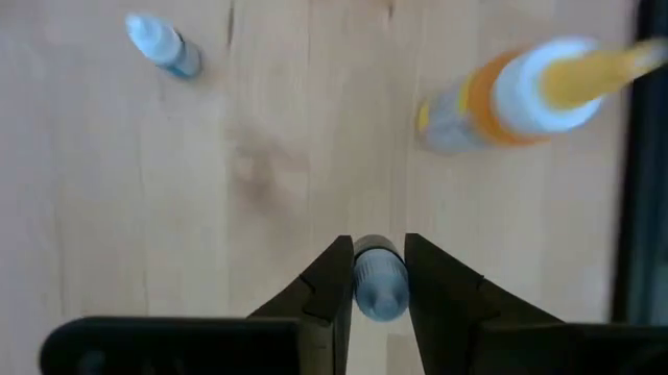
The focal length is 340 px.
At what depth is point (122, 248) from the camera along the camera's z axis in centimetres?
19.0

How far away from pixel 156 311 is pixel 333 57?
0.179 meters

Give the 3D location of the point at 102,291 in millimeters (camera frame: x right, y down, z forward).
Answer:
(-134, 57, 191)

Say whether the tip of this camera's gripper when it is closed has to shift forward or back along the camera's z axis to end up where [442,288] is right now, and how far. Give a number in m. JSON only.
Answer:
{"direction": "back", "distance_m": 0.041}

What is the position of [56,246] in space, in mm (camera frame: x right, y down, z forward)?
(-157, 31, 187)

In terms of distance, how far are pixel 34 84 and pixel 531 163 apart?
0.285 m

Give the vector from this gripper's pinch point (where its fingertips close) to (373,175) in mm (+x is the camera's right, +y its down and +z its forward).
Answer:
(11, -28, 88)

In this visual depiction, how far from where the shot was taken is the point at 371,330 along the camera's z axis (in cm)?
20.5

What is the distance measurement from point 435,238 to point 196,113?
0.512 ft

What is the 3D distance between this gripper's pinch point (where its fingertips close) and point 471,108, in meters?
0.068

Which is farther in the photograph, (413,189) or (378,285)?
(413,189)

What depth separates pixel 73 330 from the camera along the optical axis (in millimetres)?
34

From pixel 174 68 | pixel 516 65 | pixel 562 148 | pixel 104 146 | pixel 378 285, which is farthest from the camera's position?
pixel 562 148

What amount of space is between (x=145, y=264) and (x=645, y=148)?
310 mm

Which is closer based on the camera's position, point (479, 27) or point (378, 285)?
point (378, 285)

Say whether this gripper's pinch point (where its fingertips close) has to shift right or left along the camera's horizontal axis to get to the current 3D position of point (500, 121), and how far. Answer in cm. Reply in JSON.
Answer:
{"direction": "right", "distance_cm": 4.7}

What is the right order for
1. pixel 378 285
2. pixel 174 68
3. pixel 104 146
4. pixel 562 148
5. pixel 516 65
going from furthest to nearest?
pixel 562 148, pixel 104 146, pixel 174 68, pixel 516 65, pixel 378 285

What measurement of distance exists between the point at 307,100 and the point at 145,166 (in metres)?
0.098

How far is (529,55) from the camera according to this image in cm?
10.8

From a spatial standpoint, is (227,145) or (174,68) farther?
(227,145)

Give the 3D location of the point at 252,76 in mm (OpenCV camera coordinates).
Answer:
(-47, -64, 188)

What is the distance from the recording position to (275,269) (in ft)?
0.649

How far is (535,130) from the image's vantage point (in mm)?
109

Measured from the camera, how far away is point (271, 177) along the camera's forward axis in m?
0.193

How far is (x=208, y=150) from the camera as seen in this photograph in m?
0.189

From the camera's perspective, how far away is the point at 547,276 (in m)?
0.212

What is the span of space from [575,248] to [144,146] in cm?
26.6
